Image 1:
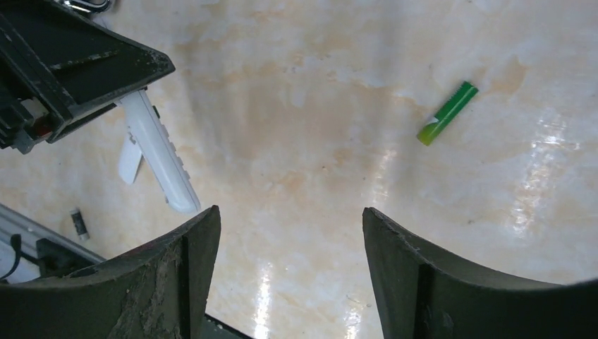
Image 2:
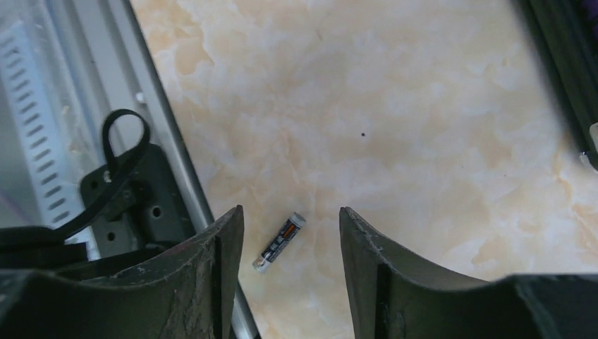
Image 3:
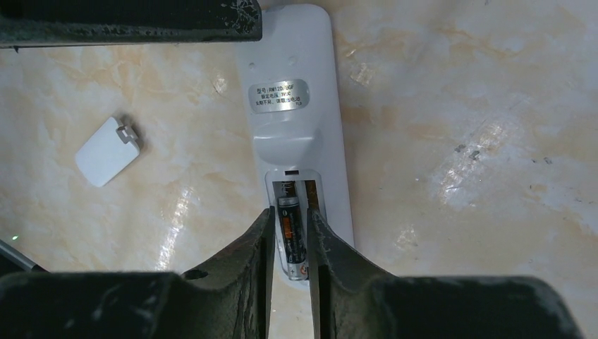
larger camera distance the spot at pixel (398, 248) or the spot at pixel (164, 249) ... The spot at pixel (164, 249).
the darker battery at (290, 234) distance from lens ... 150 mm.
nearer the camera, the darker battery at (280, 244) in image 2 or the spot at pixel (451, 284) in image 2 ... The spot at pixel (451, 284) in image 2.
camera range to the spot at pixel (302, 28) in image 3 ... 123 mm.
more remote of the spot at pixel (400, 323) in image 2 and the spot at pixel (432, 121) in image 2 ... The spot at pixel (432, 121) in image 2.
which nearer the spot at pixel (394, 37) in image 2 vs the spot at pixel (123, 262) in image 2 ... The spot at pixel (123, 262) in image 2.
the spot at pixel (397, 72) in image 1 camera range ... 199 mm.
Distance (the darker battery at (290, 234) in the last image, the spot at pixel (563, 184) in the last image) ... 123 mm.
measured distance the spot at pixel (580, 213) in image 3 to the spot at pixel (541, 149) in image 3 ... 35 mm.
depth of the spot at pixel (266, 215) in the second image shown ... 196 mm.
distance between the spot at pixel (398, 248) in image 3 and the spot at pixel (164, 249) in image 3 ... 157 mm.
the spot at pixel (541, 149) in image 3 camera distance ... 128 mm.
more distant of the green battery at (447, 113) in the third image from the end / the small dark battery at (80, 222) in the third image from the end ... The small dark battery.
